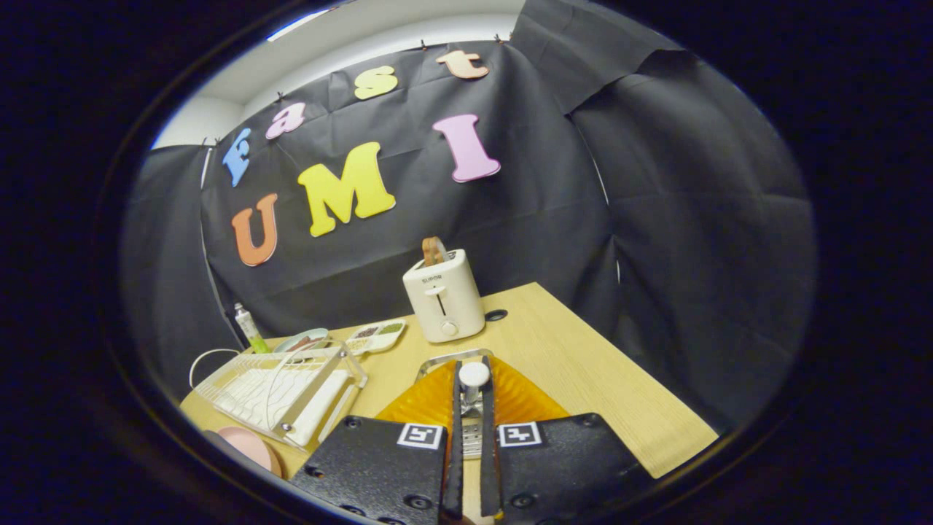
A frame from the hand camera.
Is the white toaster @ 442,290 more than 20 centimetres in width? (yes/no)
no
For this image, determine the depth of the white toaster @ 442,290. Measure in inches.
~15 inches
